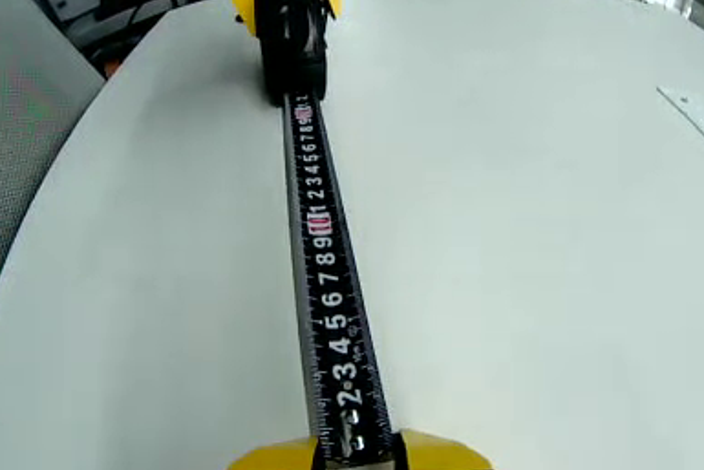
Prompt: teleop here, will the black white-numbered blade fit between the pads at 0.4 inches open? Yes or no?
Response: no

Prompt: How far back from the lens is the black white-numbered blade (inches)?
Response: ~4.5 inches

